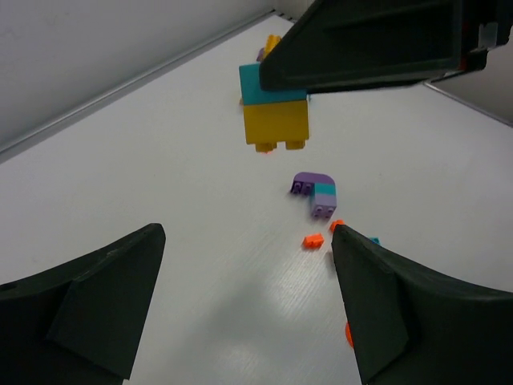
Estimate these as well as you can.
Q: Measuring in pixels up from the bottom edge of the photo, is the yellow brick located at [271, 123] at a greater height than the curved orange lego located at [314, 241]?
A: Yes
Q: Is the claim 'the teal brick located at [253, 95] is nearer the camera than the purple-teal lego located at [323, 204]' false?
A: No
